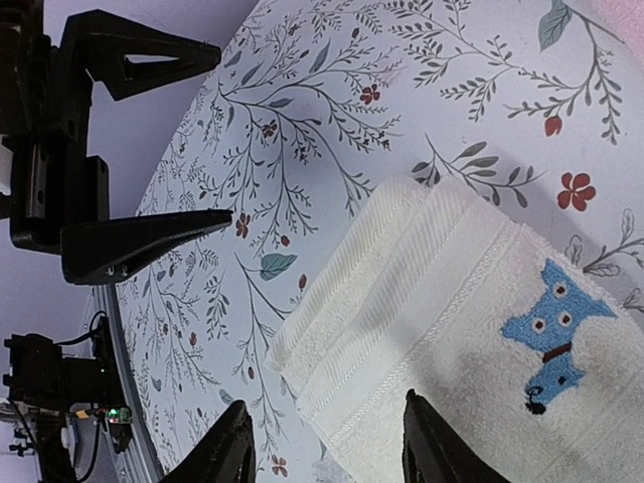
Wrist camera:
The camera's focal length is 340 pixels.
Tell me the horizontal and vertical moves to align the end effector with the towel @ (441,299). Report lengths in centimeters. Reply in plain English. 4.0 centimetres to the right and 2.0 centimetres up to line up with the towel @ (441,299).
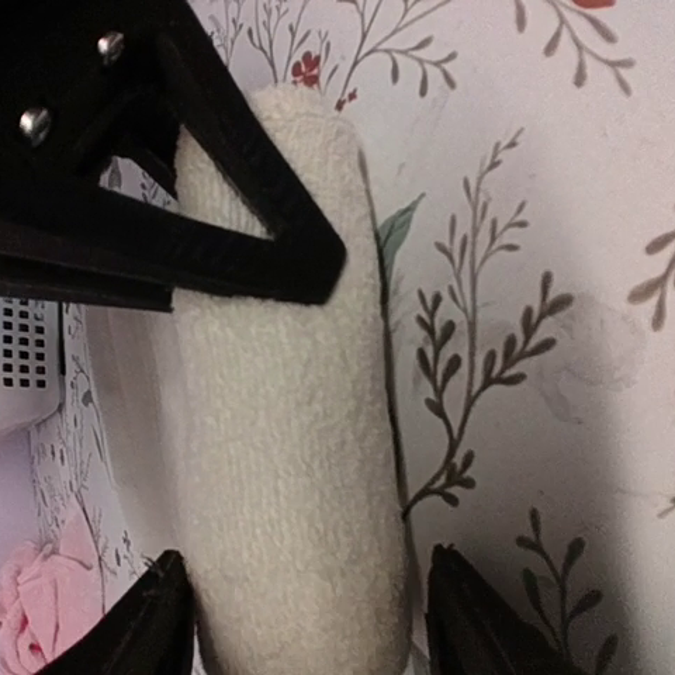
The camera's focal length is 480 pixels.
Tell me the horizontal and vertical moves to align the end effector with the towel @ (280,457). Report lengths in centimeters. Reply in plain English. 0.6 centimetres to the left and 2.9 centimetres up to line up with the towel @ (280,457).
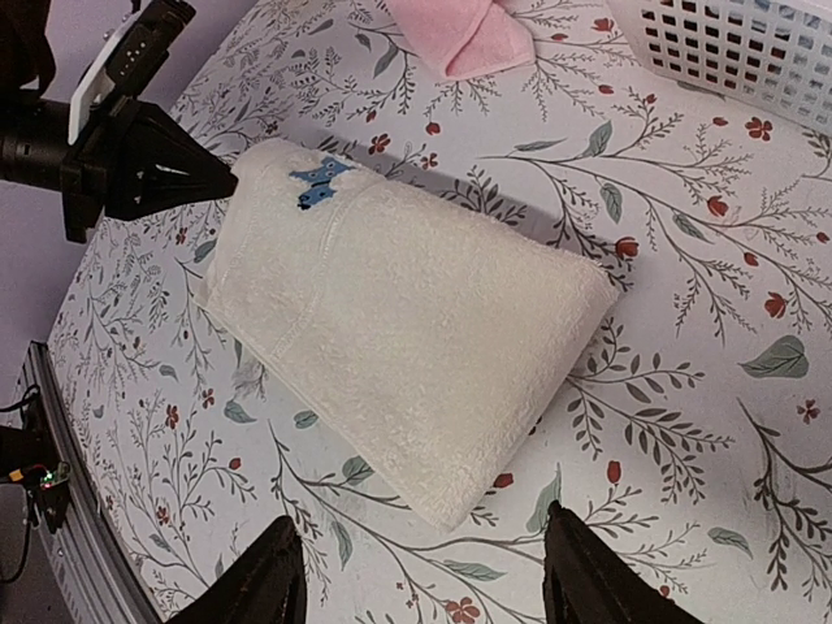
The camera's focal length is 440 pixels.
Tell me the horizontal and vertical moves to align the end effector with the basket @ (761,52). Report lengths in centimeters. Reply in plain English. 14.9 centimetres to the right and 13.3 centimetres up to line up with the basket.
